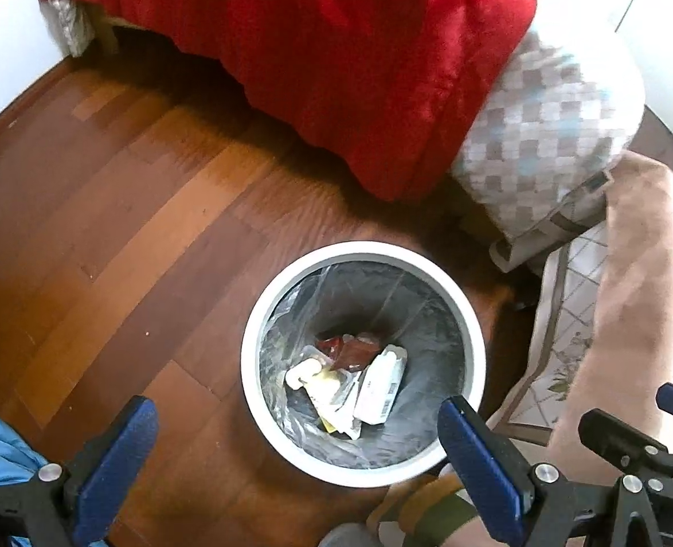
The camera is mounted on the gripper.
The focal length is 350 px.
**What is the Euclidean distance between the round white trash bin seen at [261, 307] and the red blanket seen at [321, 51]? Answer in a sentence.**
The straight-line distance between the round white trash bin seen at [261, 307] and the red blanket seen at [321, 51] is 428 millimetres.

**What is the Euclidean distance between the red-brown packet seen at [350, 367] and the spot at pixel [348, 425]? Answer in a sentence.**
The straight-line distance between the red-brown packet seen at [350, 367] and the spot at pixel [348, 425] is 87 millimetres.

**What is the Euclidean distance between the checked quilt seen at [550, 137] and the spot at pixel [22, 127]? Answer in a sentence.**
The straight-line distance between the checked quilt seen at [550, 137] and the spot at pixel [22, 127] is 1423 millimetres.

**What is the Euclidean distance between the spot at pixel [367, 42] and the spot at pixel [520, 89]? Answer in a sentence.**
The straight-line distance between the spot at pixel [367, 42] and the spot at pixel [520, 89] is 230 millimetres.

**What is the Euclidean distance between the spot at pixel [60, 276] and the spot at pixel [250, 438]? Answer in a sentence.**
The straight-line distance between the spot at pixel [60, 276] and the spot at pixel [250, 438] is 533 millimetres.

